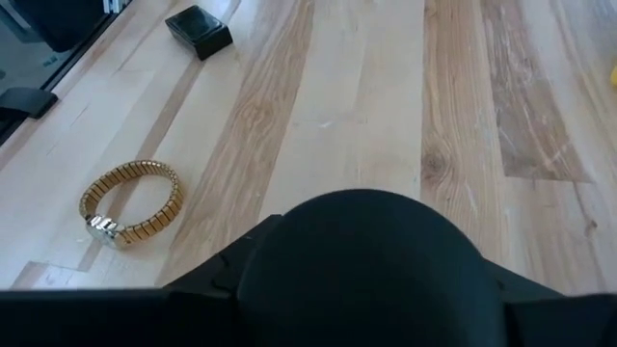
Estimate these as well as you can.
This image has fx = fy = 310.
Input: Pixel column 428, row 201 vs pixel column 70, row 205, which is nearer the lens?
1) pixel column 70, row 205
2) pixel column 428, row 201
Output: 2) pixel column 428, row 201
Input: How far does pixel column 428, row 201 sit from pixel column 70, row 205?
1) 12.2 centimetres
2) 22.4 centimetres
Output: 2) 22.4 centimetres
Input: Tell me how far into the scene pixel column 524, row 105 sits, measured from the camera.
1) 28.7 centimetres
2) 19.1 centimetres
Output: 2) 19.1 centimetres
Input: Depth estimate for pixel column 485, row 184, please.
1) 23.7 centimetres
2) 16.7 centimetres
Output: 2) 16.7 centimetres
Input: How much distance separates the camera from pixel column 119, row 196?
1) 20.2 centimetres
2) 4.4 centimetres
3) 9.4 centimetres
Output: 1) 20.2 centimetres
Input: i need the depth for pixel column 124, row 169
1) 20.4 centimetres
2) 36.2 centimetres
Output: 1) 20.4 centimetres
